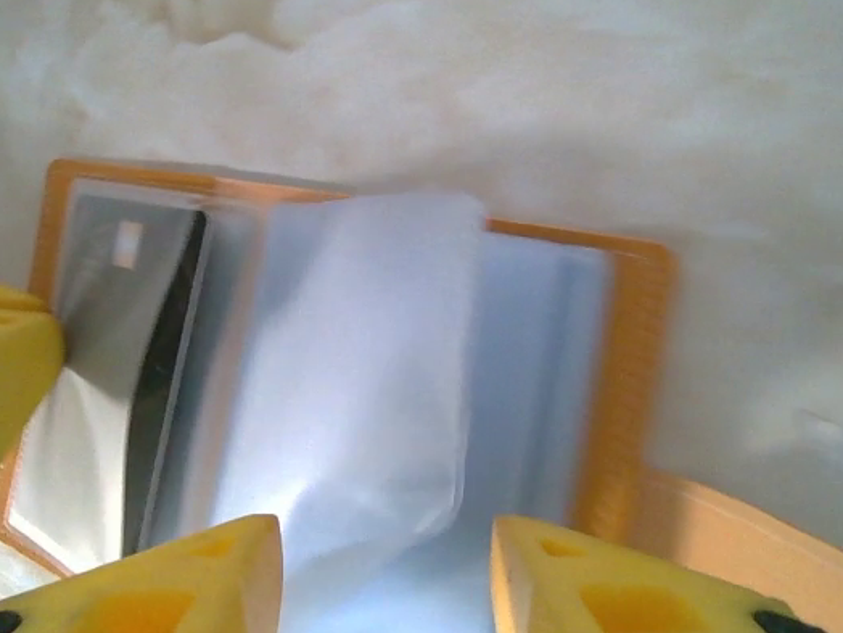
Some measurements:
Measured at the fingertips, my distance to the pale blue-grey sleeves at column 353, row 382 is 0.037 meters.
